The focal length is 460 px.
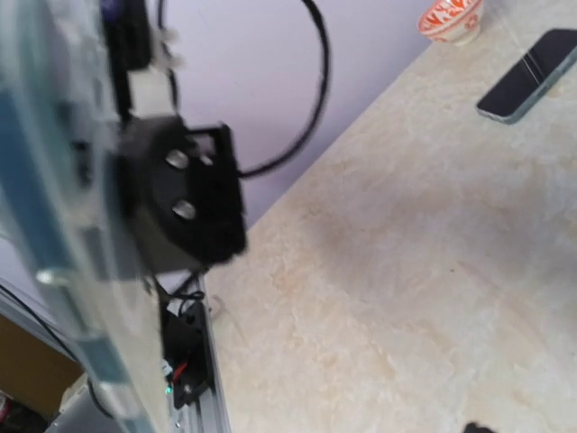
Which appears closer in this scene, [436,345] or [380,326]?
[436,345]

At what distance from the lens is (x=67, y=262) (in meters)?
0.068

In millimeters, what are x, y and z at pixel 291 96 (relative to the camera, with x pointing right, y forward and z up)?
(13, 759, 201)

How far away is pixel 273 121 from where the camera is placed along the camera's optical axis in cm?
76.7

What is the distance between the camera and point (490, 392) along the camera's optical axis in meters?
0.298

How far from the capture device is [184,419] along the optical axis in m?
0.546

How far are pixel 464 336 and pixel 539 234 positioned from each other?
4.16 inches

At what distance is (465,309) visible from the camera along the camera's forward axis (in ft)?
1.186

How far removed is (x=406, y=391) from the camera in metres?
0.352

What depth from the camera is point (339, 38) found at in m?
0.743

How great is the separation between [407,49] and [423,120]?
242 mm

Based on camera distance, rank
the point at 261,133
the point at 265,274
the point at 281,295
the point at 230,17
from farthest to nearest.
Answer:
1. the point at 261,133
2. the point at 230,17
3. the point at 265,274
4. the point at 281,295

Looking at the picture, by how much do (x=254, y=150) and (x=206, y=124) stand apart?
92mm

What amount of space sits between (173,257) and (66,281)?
0.306 ft

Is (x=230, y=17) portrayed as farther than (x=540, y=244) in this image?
Yes

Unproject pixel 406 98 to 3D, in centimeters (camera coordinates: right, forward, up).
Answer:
(18.8, 68.4, 18.2)

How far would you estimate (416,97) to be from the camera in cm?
66.3

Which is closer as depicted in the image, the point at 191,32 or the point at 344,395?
the point at 344,395

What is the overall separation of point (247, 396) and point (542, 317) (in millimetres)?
323

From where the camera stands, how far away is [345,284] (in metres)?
0.501

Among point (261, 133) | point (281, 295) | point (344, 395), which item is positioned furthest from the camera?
point (261, 133)

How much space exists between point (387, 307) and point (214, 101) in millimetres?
459

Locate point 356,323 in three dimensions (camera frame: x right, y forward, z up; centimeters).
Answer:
(7.2, 44.8, -10.6)
